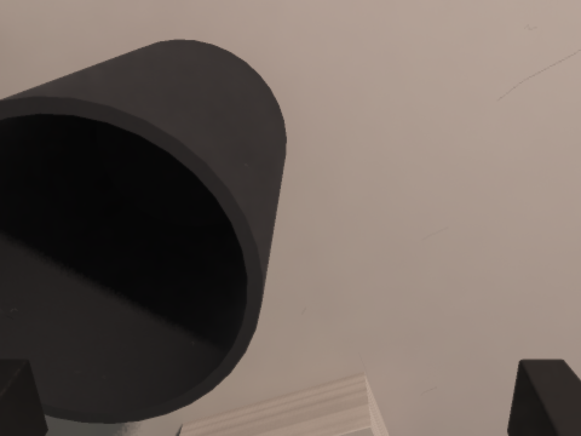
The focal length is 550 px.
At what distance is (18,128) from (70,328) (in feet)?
0.17

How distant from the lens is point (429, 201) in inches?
8.39

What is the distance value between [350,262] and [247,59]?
8.9cm

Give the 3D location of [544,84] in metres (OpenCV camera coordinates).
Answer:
(0.091, -0.048, 0.194)

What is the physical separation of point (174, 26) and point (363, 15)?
6.5 centimetres

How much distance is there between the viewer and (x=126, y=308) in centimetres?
16.1

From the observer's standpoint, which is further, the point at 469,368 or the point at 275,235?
the point at 469,368

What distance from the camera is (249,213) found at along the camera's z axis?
107mm

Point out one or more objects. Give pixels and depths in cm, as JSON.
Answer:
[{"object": "mug", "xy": [108, 230], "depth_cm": 19.0}]

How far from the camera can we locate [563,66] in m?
0.19

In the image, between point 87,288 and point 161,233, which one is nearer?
point 87,288

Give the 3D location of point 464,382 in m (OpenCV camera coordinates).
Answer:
(0.078, 0.074, 0.246)

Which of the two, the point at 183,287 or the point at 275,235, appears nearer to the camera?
the point at 183,287

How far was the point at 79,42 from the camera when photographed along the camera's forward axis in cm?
19.5

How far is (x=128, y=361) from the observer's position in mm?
140

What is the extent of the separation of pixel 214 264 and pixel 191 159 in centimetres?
8.5

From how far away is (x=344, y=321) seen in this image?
236mm

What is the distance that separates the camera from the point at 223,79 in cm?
15.5
